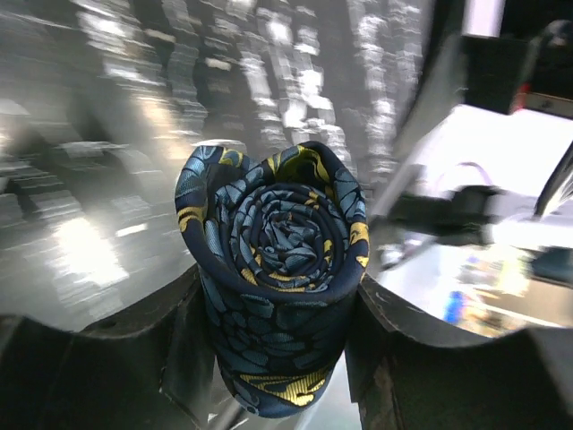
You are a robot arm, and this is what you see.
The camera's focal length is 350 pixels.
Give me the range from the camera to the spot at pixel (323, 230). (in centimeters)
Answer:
The camera is separated from the spot at pixel (323, 230) by 11.8 cm.
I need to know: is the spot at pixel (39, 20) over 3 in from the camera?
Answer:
yep
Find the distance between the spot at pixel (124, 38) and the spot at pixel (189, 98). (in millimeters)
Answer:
Between the spot at pixel (124, 38) and the spot at pixel (189, 98), the distance is 53 mm.
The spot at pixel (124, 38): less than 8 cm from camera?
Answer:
nope
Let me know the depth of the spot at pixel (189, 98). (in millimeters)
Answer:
In camera coordinates, the spot at pixel (189, 98) has a depth of 243 mm.
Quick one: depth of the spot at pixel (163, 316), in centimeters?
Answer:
The spot at pixel (163, 316) sits 8.1 cm from the camera.
